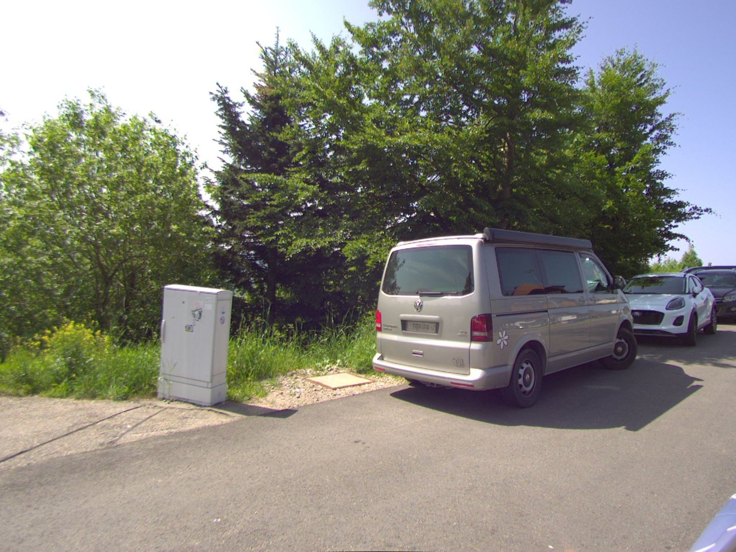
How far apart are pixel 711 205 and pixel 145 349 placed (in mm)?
19781

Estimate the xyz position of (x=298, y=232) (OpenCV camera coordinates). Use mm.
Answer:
(-1509, -922, 9997)

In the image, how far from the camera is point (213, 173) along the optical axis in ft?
44.0

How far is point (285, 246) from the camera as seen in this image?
34.0 ft

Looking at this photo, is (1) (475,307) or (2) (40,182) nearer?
(1) (475,307)

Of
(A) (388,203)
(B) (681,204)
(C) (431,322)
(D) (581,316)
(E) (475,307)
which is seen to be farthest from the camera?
(B) (681,204)

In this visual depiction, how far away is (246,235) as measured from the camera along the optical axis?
44.2 feet

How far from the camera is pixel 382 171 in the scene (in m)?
9.99

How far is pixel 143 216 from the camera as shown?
9.56m

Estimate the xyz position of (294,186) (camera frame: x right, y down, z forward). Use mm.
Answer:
(-1711, -1992, 10608)

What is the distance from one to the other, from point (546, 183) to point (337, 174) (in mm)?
6340

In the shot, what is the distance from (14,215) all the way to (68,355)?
4567mm

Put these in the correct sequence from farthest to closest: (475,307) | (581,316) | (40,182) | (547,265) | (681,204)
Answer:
(681,204) → (40,182) → (581,316) → (547,265) → (475,307)

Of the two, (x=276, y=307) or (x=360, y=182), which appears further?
(x=276, y=307)

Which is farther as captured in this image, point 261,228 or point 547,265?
point 261,228

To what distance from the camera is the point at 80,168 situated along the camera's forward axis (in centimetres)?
880

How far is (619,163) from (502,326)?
14861mm

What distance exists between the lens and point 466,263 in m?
4.98

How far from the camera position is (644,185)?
15.4 metres

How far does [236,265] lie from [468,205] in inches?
232

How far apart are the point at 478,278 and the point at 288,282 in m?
10.6

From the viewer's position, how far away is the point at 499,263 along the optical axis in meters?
4.99

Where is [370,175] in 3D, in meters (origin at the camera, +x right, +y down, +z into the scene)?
(0.06, -2.18, 10.29)
